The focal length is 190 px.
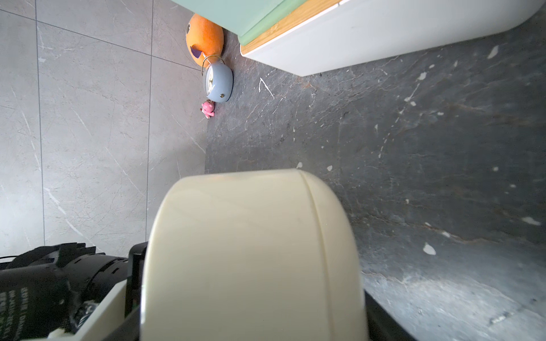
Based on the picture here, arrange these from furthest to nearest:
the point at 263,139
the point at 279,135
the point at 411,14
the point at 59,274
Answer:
the point at 263,139 > the point at 279,135 > the point at 59,274 > the point at 411,14

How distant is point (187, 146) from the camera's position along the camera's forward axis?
71.0 cm

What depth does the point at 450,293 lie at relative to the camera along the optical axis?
0.461 ft

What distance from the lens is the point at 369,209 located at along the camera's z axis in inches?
7.49

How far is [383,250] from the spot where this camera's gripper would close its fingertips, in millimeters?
142

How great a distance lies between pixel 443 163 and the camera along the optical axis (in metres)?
0.14

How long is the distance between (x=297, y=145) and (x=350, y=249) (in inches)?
8.72

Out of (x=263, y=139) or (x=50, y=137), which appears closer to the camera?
(x=263, y=139)

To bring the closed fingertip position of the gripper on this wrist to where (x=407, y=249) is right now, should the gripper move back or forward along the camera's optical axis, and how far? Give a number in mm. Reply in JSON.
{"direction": "forward", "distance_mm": 68}

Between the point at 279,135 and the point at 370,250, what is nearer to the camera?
the point at 370,250

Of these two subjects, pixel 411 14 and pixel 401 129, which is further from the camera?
pixel 401 129

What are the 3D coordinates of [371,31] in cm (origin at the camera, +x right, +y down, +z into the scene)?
(7.5, -9.0, 13.2)

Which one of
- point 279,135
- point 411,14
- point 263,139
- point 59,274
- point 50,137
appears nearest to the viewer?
point 411,14

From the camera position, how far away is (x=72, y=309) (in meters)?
0.15

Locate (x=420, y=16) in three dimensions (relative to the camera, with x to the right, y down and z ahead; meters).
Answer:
(0.091, -0.083, 0.110)

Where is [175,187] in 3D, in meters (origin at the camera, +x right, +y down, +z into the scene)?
(-0.035, 0.006, 0.075)

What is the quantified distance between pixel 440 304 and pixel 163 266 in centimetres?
19.8

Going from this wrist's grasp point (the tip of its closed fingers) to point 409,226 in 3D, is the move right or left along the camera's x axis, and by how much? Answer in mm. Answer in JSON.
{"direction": "right", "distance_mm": 124}

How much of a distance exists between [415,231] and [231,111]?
1.411 ft

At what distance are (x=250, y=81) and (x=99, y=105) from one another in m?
0.49

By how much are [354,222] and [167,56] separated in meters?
0.73

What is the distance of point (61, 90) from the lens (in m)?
0.53

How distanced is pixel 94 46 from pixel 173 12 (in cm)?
25.8

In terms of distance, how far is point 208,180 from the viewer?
3.09 inches

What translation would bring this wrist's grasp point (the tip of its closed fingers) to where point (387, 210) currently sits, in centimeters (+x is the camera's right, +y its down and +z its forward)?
(11.5, -1.7, 8.2)

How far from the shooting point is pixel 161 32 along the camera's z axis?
622 millimetres

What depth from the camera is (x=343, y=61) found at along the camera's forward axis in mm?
195
